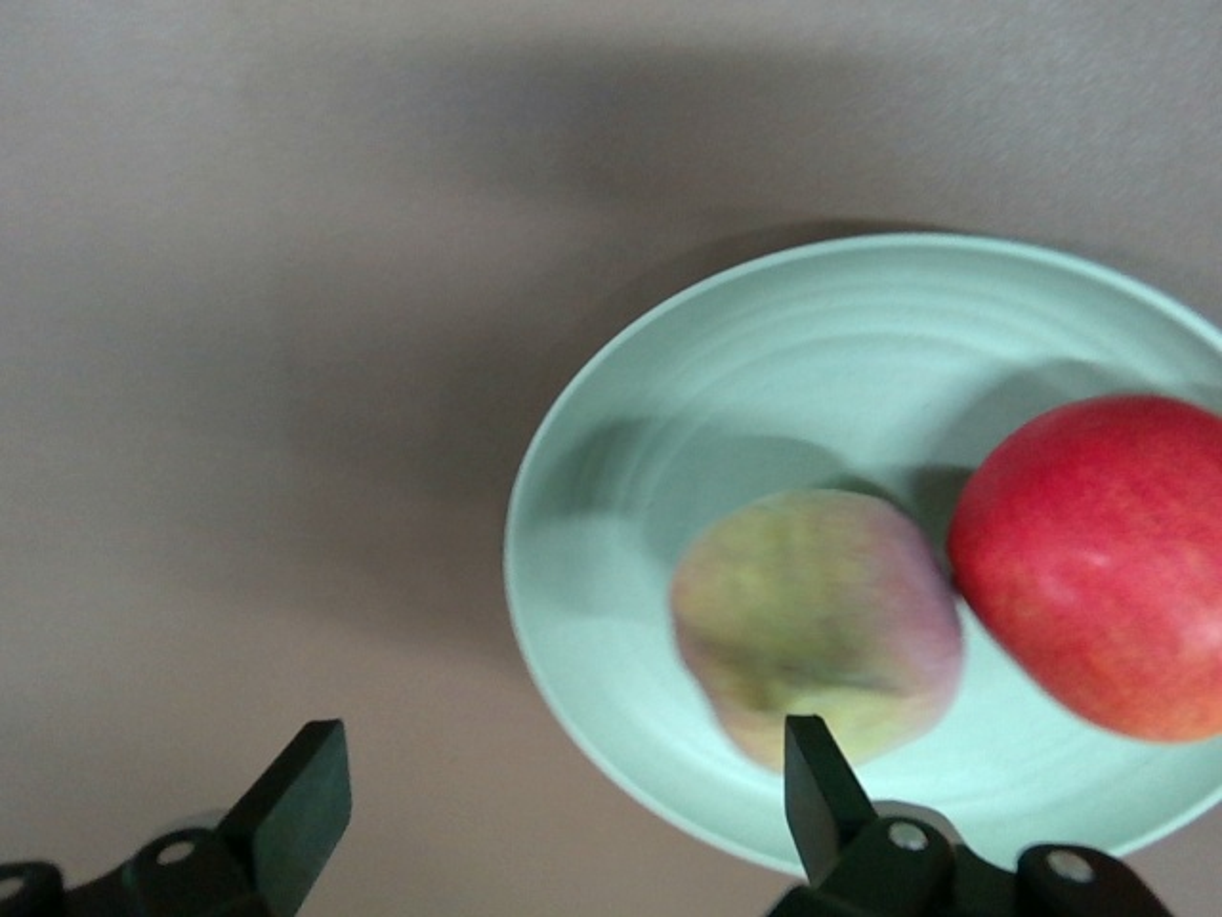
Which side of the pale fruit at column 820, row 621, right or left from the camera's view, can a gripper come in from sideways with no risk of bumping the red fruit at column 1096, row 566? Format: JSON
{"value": "left"}
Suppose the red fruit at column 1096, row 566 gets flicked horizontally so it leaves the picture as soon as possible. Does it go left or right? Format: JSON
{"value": "right"}
